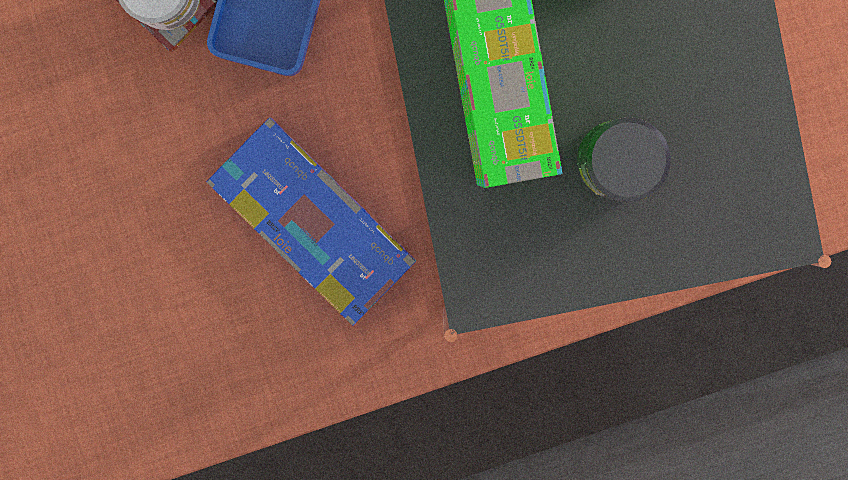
Prompt: What's the distance from my viewpoint to the can at 624,159 in metres? Tell me briefly.
Response: Along the camera's viewing axis, the can at 624,159 is 1.86 m out.

Prompt: What's the distance from my viewpoint to the box at 311,221 in metres? Tell me briefly.
Response: Along the camera's viewing axis, the box at 311,221 is 2.28 m out.

Prompt: What's the distance from my viewpoint to the spot at pixel 636,305 in metres? Tell me briefly.
Response: Along the camera's viewing axis, the spot at pixel 636,305 is 2.31 m out.

